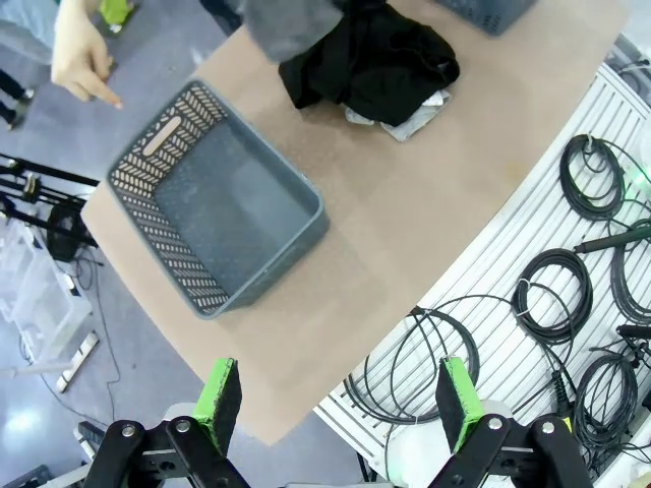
(1) Point (66,285) to point (140,146), how far?
1. 229cm
2. 361cm
3. 145cm
4. 92cm
Solution: 3. 145cm
(2) camera to point (446,217) distance pls
1. 91cm
2. 32cm
3. 19cm
4. 54cm
Solution: 4. 54cm
(3) Checking: how far is point (82,186) from my camera right now?
1. 173cm
2. 280cm
3. 734cm
4. 454cm
Solution: 1. 173cm
(4) Estimate the distance that separates point (259,444) and point (446,217).
1. 65cm
2. 130cm
3. 260cm
4. 521cm
Solution: 2. 130cm
(5) Is it point (181,221) or point (66,285) that's closer to the camera?
1. point (181,221)
2. point (66,285)
Solution: 1. point (181,221)
(6) Camera-to-point (453,97) range?
1. 56cm
2. 25cm
Solution: 1. 56cm
